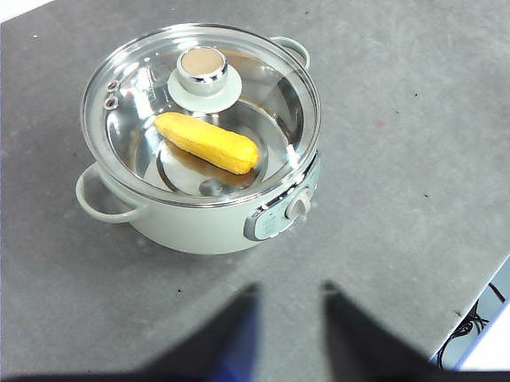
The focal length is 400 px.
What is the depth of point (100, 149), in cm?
38.4
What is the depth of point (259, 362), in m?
0.438
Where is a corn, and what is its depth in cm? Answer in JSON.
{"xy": [207, 142], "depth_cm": 45.6}
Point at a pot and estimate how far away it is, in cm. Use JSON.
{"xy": [194, 234], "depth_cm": 41.6}
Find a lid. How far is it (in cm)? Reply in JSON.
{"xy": [270, 83], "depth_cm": 48.4}
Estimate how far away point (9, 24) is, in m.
0.635
